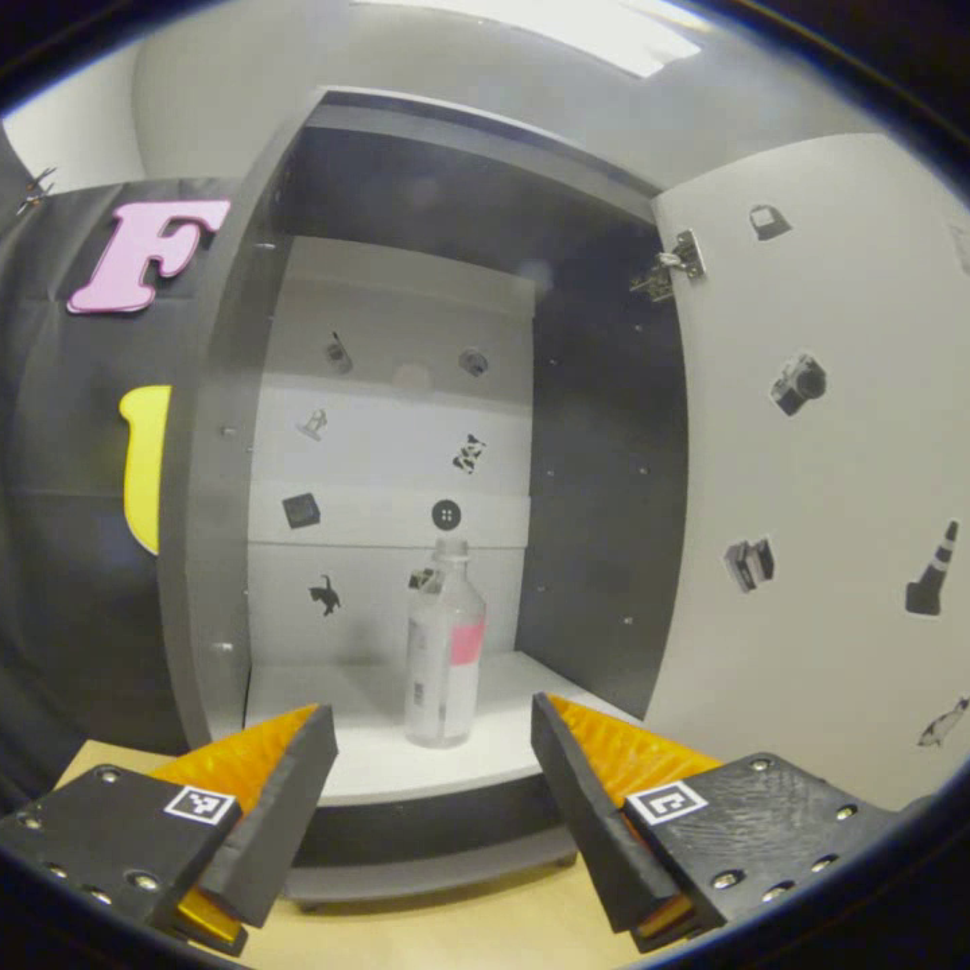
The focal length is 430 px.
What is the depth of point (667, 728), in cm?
28.7
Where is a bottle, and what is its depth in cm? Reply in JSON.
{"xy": [443, 644], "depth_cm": 31.4}
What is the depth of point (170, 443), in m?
0.170
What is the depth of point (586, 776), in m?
0.086
